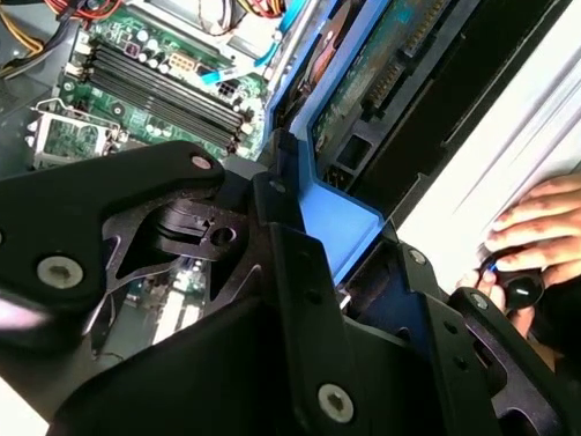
Camera-to-surface at (136, 313) range?
around 44.5 cm
How do the surface at (323, 300) and the surface at (228, 10) compare, which is closer to the camera?
the surface at (323, 300)
Does the camera see the surface at (573, 251) at a greater distance than the surface at (12, 382)? Yes or no?
yes
The surface at (213, 110): less than 80 cm from camera? Yes or no?
yes
Estimate, in the real 3D scene, the distance from the surface at (136, 313) to the surface at (573, 251).
around 41.7 cm
